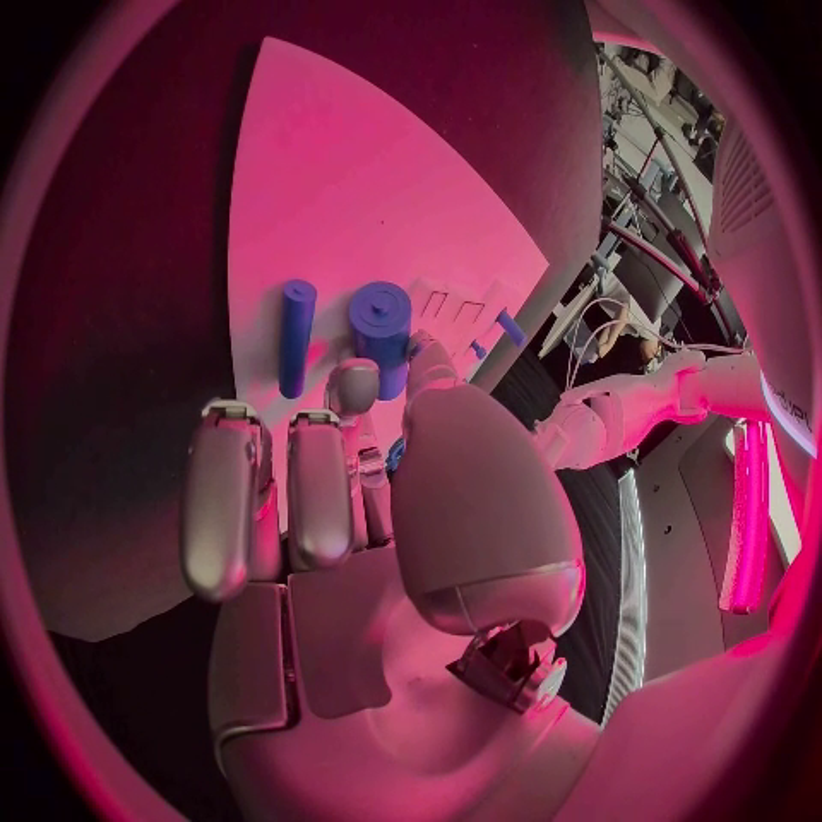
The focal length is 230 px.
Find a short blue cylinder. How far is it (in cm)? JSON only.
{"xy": [377, 312], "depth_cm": 11.5}
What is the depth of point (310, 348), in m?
0.122
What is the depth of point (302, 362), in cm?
10.1
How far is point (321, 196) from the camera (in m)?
0.070
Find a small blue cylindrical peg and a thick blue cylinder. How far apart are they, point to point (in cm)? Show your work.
Small blue cylindrical peg: at (506, 321), depth ≈ 26.1 cm
Thick blue cylinder: at (298, 295), depth ≈ 8.1 cm
Difference in the image plane ≈ 17.6 cm
Depth difference = 26.1 - 8.1 = 18.0 cm
Total distance = √(difference in the image plane² + depth difference²) = √(17.6² + 18.0²) = 25.2 cm
